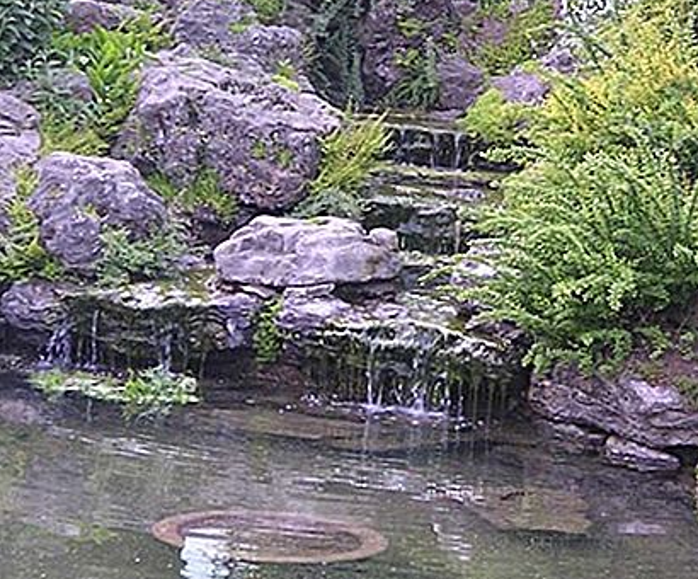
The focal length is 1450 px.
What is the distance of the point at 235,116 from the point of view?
38.9 ft

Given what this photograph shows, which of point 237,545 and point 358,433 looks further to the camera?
point 358,433

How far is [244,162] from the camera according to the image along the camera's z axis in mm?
11804

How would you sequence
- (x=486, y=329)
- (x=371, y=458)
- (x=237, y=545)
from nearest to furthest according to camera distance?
(x=237, y=545) < (x=371, y=458) < (x=486, y=329)

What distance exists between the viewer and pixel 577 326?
8945 millimetres

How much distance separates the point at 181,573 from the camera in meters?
6.04

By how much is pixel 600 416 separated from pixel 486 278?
5.15 feet

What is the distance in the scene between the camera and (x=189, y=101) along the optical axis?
11.9m

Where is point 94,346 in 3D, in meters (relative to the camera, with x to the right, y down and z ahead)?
(-1.79, 0.40, 10.25)

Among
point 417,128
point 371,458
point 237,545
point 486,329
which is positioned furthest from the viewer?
point 417,128

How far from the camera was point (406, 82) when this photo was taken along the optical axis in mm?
16388

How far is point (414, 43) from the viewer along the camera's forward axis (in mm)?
16615

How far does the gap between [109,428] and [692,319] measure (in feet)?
11.9

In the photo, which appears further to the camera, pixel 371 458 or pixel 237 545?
pixel 371 458

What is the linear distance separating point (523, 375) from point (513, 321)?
0.43 metres

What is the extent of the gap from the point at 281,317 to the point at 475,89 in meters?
7.03

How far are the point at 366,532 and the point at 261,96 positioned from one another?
245 inches

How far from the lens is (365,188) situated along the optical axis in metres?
12.1

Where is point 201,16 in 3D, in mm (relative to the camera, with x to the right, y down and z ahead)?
(-1458, -2705, 14347)

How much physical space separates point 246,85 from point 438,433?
442 cm

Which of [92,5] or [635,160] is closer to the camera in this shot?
[635,160]

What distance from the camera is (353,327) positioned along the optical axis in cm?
983

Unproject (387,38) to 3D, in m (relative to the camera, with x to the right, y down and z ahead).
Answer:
(0.44, -2.87, 16.55)
